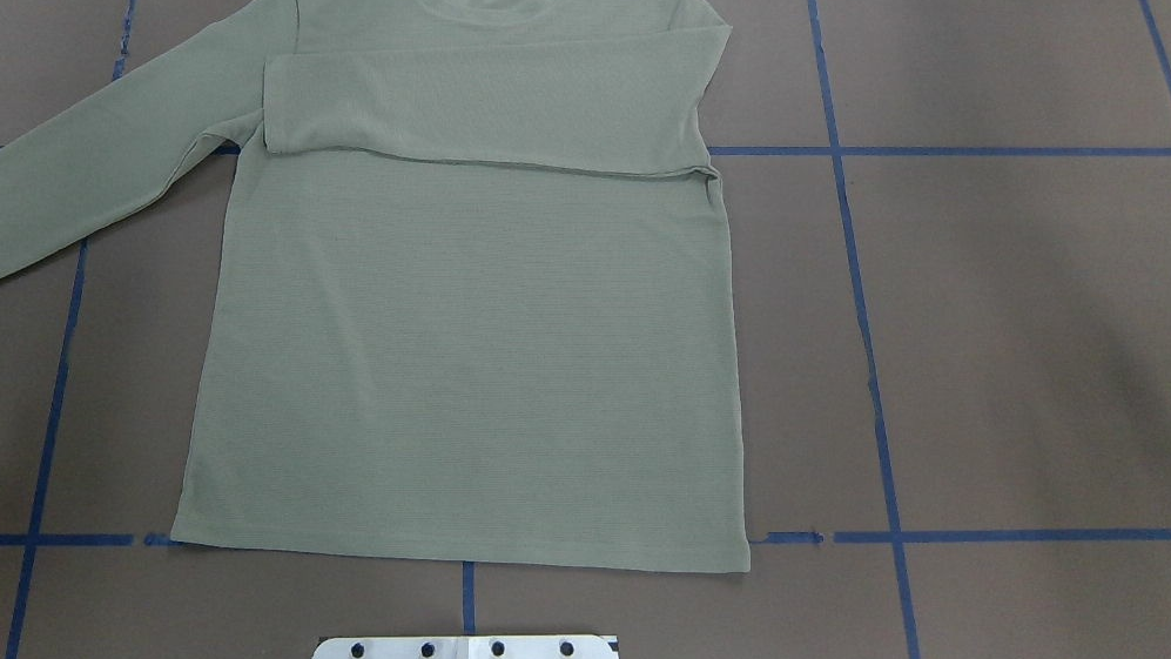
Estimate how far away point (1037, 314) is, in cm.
83.9
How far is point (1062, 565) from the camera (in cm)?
75.8
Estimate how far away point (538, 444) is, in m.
0.79
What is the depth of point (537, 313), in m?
0.83
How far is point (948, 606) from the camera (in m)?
0.74
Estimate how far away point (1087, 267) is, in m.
0.86
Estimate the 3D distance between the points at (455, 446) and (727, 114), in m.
0.47
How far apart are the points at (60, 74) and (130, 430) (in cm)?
42.2
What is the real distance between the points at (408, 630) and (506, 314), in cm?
30.4
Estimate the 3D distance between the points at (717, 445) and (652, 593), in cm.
14.9
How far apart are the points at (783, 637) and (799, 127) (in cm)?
52.2
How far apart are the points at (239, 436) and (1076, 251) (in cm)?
87.7
